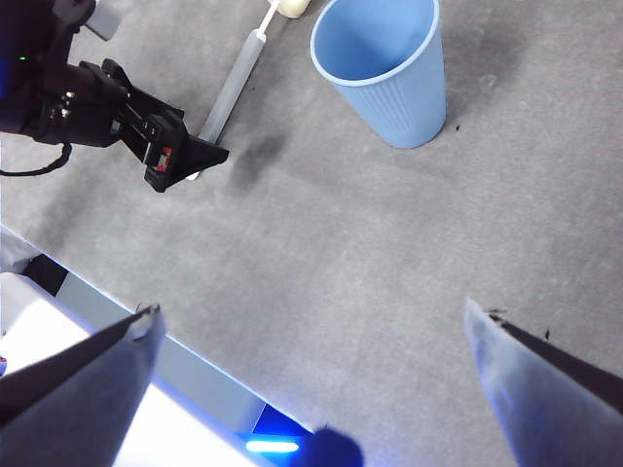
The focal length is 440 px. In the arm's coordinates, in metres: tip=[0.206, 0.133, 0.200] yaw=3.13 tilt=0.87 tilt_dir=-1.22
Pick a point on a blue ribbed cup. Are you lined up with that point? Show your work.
Blue ribbed cup: pixel (375, 48)
Where the gripper would land, going straight down: (425, 380)
Offset right in the picture ≈ -0.004 m
Offset up in the picture ≈ 0.228 m
Picture right, in the arm's axes = (cos(yaw), sin(yaw)) = (cos(3.13), sin(3.13)) = (-1.000, 0.012)
Picture up, in the arm's axes = (-sin(yaw), cos(yaw)) = (-0.012, -1.000)
Move = offset right × picture right + offset up × picture up = -0.004 × (-1.000, 0.012) + 0.228 × (-0.012, -1.000) = (0.001, -0.228) m
Target = tip + move = (0.206, 0.133) + (0.001, -0.228) = (0.207, -0.095) m
Length of the move = √(0.001² + (-0.228)²) = 0.228 m
Lined up (within 0.02 m)? 0.228 ≥ 0.02, so no
